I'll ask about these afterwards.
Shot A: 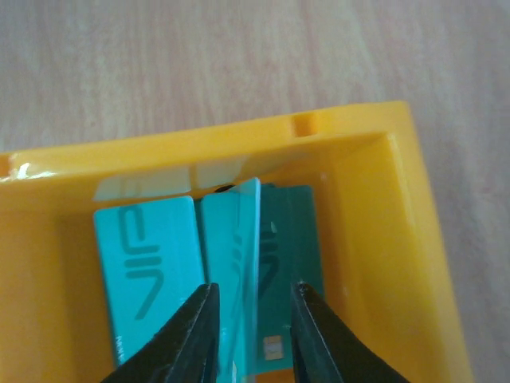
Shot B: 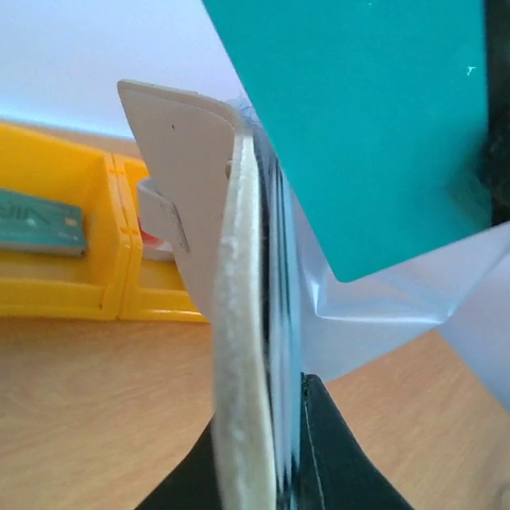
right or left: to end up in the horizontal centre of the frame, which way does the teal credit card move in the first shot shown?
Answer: Right.
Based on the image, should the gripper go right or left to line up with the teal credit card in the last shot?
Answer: Left.
